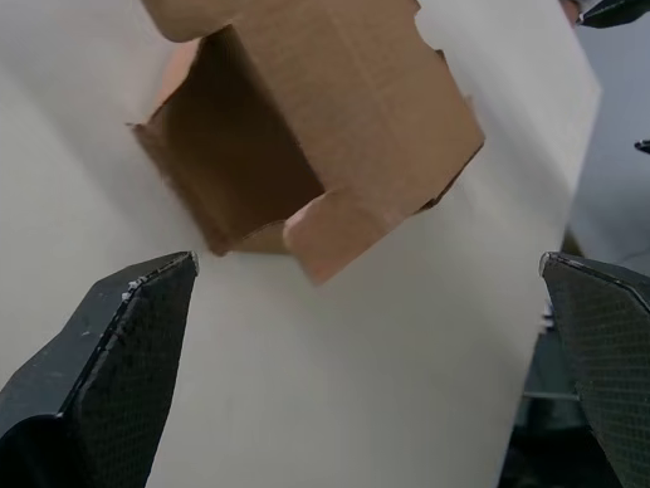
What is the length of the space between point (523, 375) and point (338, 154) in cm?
19.6

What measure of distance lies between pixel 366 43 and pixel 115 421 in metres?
0.139

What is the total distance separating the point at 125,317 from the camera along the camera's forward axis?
6.8 cm

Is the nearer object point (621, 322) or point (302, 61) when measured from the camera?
point (621, 322)

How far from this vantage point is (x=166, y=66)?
0.577 ft

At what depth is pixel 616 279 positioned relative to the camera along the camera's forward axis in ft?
0.255

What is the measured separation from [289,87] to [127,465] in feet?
0.357

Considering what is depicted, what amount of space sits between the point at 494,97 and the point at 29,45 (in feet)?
1.031

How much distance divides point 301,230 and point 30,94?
8.8 cm

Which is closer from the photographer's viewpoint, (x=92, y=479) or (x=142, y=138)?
(x=92, y=479)

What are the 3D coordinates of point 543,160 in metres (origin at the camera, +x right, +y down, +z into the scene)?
(0.177, -0.068, 0.399)

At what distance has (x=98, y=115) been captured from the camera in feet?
0.501

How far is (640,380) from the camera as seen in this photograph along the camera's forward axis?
0.071 meters

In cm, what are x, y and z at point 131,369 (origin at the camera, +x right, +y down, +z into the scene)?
(-2.7, 1.7, 6.9)

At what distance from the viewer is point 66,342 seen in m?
0.064

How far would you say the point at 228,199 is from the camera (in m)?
0.176

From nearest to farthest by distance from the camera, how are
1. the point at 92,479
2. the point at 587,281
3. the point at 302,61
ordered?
1. the point at 92,479
2. the point at 587,281
3. the point at 302,61

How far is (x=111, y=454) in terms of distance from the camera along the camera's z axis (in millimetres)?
64

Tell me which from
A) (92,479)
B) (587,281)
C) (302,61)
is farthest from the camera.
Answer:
(302,61)

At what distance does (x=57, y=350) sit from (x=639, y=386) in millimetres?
80

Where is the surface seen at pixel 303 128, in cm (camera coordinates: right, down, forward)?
(-0.6, -3.4, 14.6)

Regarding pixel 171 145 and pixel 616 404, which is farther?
pixel 171 145

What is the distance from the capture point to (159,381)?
79mm
